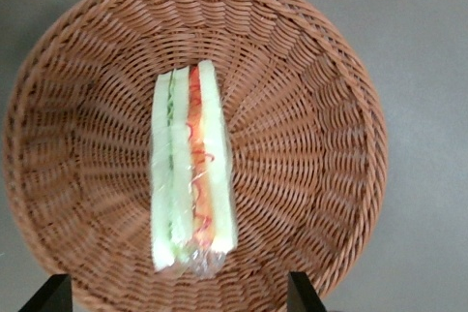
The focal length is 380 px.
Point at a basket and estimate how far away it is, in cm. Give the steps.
Location: (303, 111)
Opposite edges: (3, 155), (386, 155)
Span in the image = 386 - 3 = 383 px
Physical span: about 28.9 cm
Depth = focal length * physical span / span in the image = 380 * 28.9 / 383 = 28.7 cm
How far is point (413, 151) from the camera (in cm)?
33.7
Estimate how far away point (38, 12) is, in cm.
32.0
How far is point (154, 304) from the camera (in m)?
0.32
